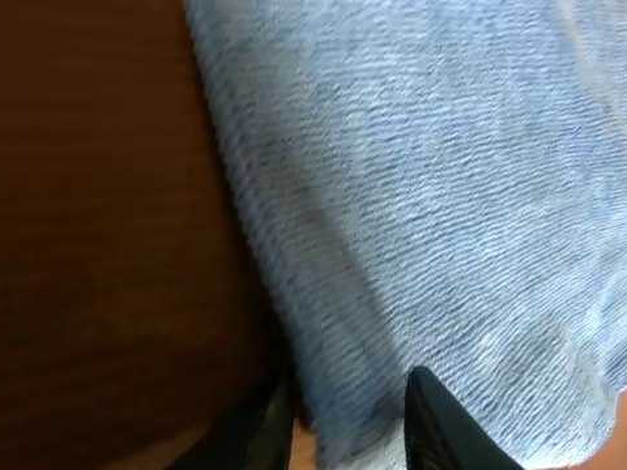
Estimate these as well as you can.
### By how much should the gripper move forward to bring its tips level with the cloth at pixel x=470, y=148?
0.052m

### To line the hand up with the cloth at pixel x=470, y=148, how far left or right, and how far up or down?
0.037m right / 0.041m up

